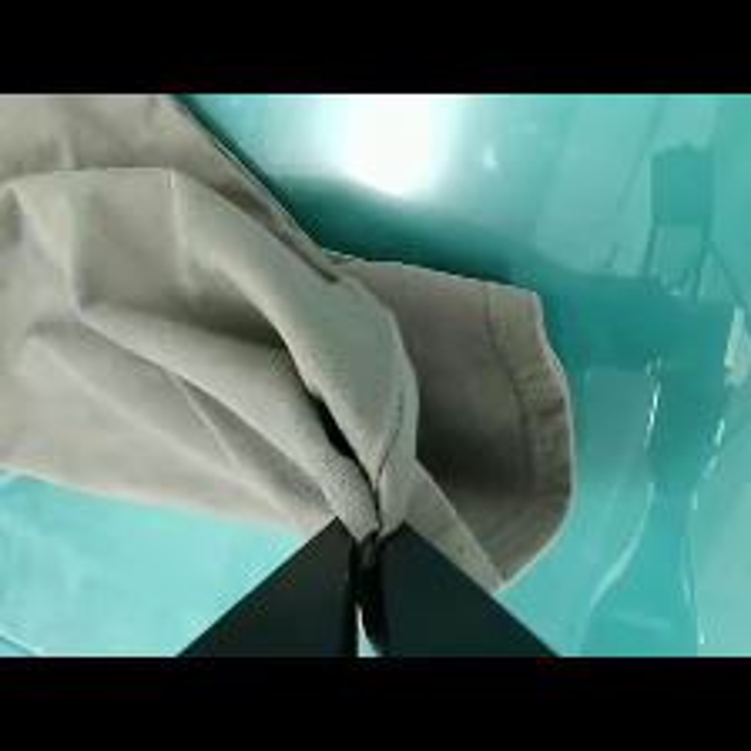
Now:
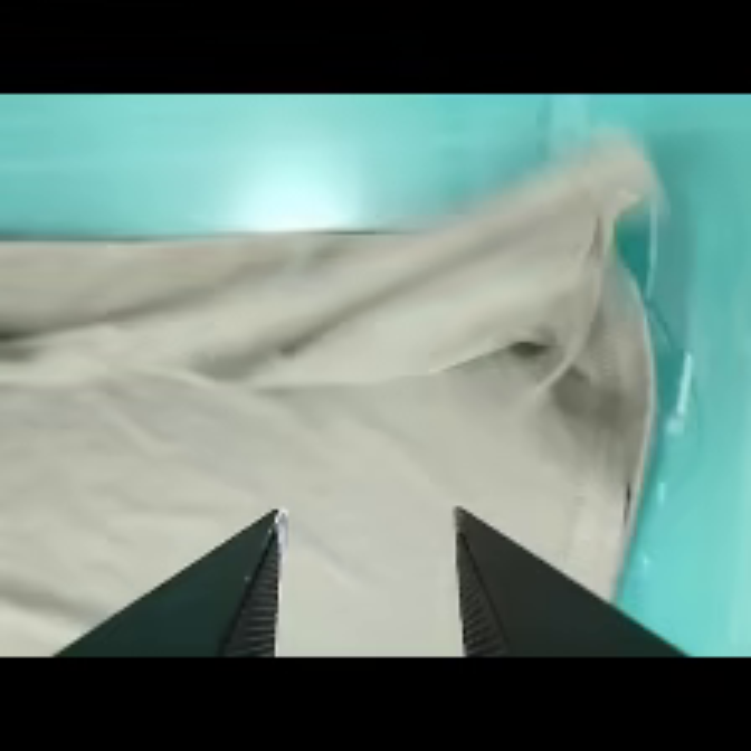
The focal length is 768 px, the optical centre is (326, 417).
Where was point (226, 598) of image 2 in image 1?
on the gripper
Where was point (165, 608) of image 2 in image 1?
on the gripper
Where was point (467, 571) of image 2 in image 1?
on the gripper
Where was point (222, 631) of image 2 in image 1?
on the gripper
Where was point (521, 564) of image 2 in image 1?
on the gripper
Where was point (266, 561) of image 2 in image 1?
on the gripper
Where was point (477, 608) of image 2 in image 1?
on the gripper
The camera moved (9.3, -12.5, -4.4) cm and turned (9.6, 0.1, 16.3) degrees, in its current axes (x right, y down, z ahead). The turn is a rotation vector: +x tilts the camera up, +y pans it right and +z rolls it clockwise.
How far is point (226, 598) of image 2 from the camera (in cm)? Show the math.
In image 1: it moves with the camera, so can't triangulate
Depth by eye ~ 12.3 cm
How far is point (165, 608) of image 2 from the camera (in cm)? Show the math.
In image 1: it moves with the camera, so can't triangulate
Depth by eye ~ 11.8 cm
